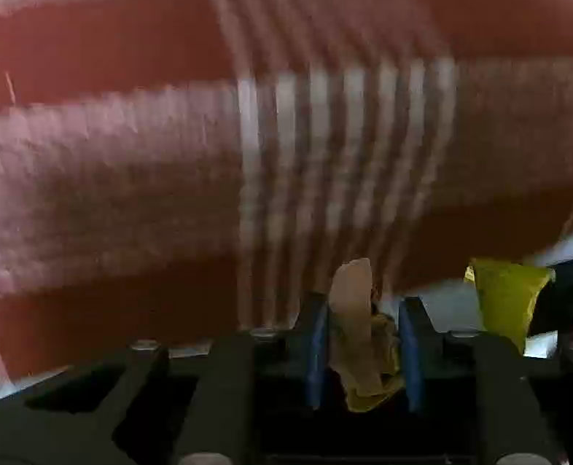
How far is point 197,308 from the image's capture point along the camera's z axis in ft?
0.827

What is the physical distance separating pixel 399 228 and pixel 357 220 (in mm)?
25

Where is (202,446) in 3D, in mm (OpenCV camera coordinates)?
(-12, 28, 67)

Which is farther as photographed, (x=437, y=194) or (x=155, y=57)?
(x=437, y=194)

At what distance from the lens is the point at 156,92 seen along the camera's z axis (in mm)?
175

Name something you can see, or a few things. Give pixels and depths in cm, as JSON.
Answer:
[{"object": "tablecloth", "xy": [79, 46], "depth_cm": 18.8}, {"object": "yellow wrapper", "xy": [506, 297], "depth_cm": 16.2}, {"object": "brown wrapper", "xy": [360, 337], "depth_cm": 13.1}]

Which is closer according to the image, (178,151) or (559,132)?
(178,151)

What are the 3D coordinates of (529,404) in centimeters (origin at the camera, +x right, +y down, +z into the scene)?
(3.5, 2.6, 7.2)

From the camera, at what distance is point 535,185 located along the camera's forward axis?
25.8 centimetres

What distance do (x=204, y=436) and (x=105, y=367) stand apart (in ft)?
0.095

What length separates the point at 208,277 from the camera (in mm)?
240

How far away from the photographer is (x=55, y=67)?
0.588ft

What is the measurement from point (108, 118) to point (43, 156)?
26mm

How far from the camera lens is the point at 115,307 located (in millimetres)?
233

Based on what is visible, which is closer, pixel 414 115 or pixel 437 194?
pixel 414 115

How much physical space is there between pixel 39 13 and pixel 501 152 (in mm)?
215

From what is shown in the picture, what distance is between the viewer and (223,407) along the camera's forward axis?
76mm

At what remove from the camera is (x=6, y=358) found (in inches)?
9.27
